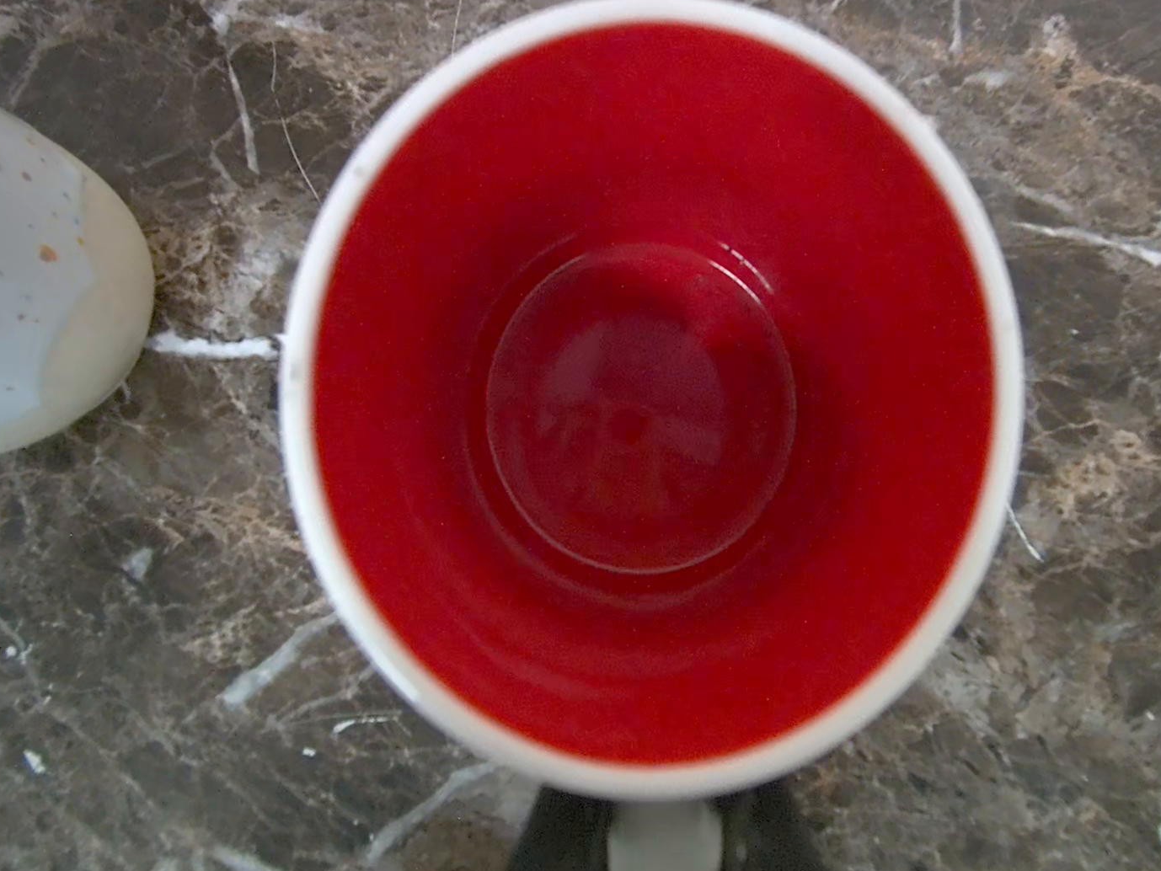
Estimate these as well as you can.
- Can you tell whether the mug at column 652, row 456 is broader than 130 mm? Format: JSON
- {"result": false}
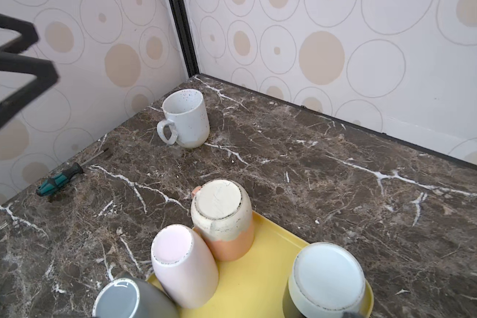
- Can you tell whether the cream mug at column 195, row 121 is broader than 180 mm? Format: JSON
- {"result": false}
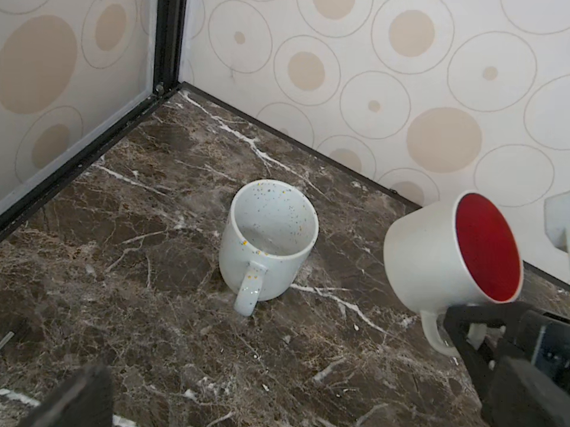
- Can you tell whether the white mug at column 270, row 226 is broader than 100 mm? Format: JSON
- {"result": false}
